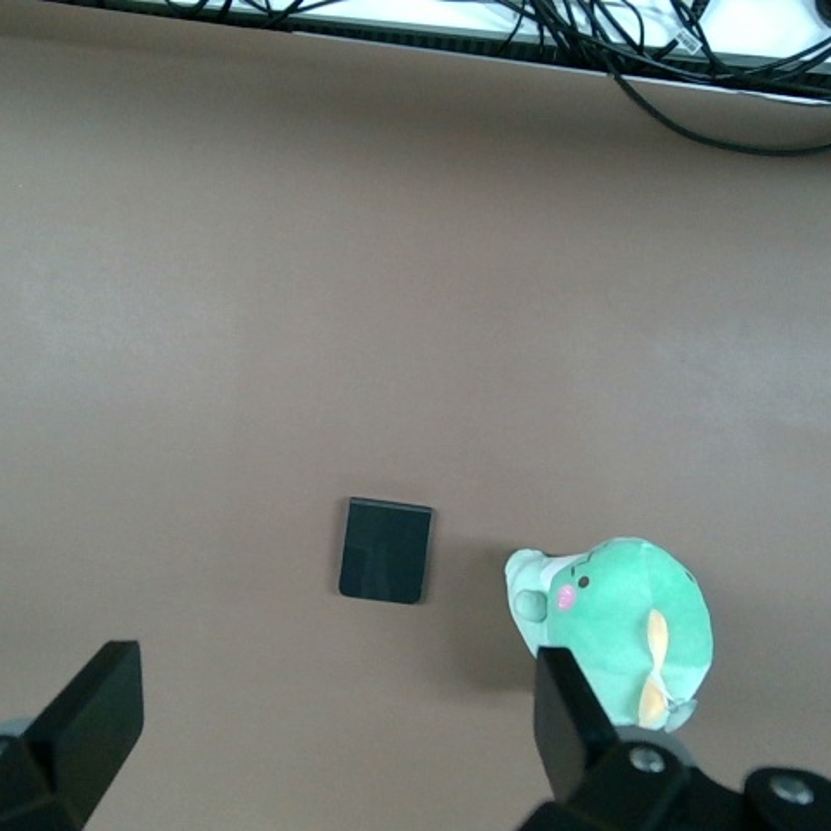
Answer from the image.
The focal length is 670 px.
Prompt: right or left: where does the plush toy have to go to get to the phone?
Response: left

Prompt: Is the width of the phone larger than 10 cm? Return a boolean.
Response: false

